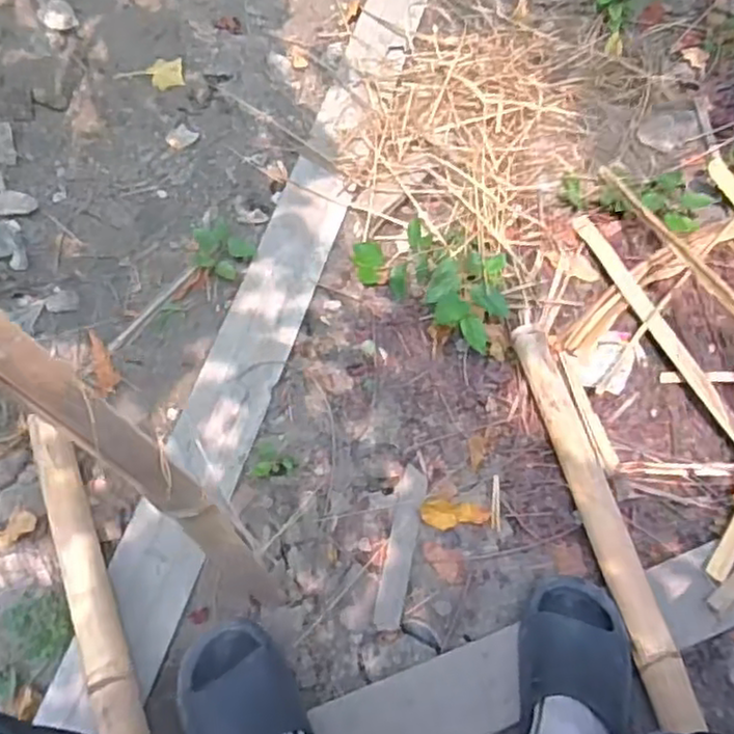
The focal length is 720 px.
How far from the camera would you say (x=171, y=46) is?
4.112 ft

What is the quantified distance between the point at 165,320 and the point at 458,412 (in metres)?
0.453

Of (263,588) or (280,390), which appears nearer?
(263,588)

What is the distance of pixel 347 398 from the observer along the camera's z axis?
102.6 centimetres

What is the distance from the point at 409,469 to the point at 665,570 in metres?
0.340

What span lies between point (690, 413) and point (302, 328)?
566 mm

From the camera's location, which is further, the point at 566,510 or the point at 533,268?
the point at 533,268

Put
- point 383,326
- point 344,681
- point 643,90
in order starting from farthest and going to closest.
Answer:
point 643,90, point 383,326, point 344,681

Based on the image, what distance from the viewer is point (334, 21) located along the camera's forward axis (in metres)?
1.319

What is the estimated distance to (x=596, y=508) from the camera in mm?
880

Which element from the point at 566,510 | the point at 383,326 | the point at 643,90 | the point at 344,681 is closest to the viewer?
the point at 344,681

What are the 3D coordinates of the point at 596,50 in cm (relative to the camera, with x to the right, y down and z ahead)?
(41.8, -57.6, 128.6)

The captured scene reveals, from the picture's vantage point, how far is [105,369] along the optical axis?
103.4cm

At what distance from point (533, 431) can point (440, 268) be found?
0.933ft

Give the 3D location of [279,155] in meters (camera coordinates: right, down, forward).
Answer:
(-0.146, -0.357, 1.203)

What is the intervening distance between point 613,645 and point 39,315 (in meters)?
0.877

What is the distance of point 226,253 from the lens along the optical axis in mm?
1105

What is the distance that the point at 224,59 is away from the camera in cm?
126.3

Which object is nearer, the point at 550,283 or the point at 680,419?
the point at 680,419

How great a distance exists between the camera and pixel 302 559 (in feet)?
3.010

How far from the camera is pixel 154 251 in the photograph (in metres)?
1.123

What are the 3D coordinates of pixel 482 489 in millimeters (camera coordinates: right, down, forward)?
(154, 163, 959)

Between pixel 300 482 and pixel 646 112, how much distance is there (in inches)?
33.41
